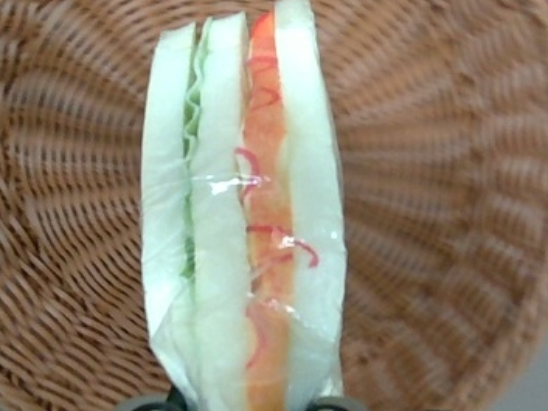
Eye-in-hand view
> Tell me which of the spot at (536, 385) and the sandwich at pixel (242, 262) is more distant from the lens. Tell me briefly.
The spot at (536, 385), I'd say.
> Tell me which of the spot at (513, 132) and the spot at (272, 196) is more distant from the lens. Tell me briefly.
The spot at (513, 132), I'd say.
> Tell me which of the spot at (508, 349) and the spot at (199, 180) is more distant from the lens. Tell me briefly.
The spot at (508, 349), I'd say.
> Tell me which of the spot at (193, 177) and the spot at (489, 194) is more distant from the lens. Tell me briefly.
The spot at (489, 194), I'd say.
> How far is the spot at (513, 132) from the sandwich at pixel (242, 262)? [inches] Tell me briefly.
Close to 6.1 inches.
